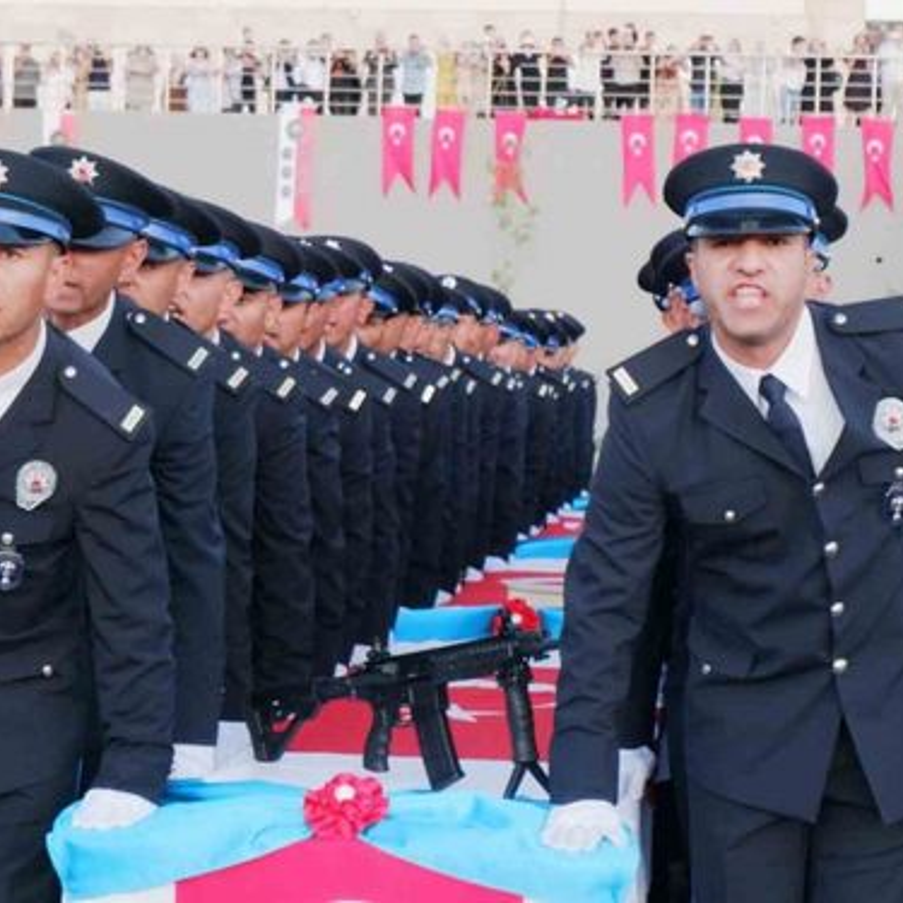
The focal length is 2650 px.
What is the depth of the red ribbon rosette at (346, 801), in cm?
428.5
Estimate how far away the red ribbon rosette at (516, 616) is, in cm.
625.0
